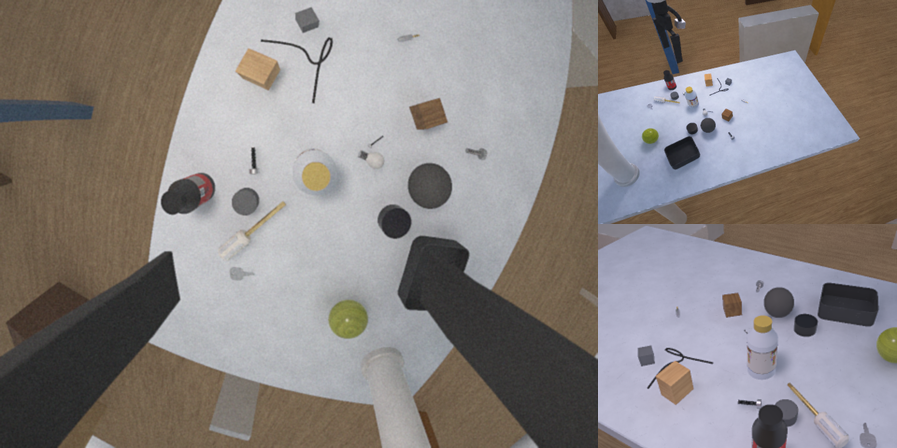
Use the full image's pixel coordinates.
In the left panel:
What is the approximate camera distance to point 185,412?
6.189 ft

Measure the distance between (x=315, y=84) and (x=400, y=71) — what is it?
5.09 inches

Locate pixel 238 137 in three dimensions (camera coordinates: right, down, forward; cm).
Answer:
(-8.8, -12.6, 38.2)

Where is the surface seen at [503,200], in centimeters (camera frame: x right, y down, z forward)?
(36.8, -4.3, 39.9)

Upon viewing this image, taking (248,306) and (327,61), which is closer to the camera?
(327,61)

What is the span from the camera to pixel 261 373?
51.9 cm

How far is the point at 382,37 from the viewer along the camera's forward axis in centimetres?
33.0

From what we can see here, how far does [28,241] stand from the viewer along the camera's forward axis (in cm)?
143.3

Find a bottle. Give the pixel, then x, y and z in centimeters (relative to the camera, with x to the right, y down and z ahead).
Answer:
(313, 172), at (1.6, -5.4, 28.4)

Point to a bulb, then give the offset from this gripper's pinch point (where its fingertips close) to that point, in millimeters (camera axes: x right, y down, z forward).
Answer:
[372,159], offset (101, -113, 261)

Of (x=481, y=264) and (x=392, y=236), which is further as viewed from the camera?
(x=481, y=264)

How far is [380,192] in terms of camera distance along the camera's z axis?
402 millimetres

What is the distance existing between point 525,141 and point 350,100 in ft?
1.106

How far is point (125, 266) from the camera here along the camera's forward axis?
1.448m

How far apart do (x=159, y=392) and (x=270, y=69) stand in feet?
8.162

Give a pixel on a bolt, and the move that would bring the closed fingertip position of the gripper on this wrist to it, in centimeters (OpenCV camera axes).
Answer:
(253, 162), offset (-6.5, -11.0, 27.8)

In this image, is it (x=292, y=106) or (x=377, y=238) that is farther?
(x=377, y=238)

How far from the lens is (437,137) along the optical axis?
0.374 m

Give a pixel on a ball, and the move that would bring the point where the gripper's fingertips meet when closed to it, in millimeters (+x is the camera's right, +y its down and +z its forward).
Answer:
[430,186], offset (173, -72, 229)

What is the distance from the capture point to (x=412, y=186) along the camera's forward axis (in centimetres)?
35.6

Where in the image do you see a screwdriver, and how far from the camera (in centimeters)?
[244, 237], 40.2 centimeters

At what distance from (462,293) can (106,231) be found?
70.12 inches

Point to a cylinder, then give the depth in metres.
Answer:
(245, 201), 0.388 metres
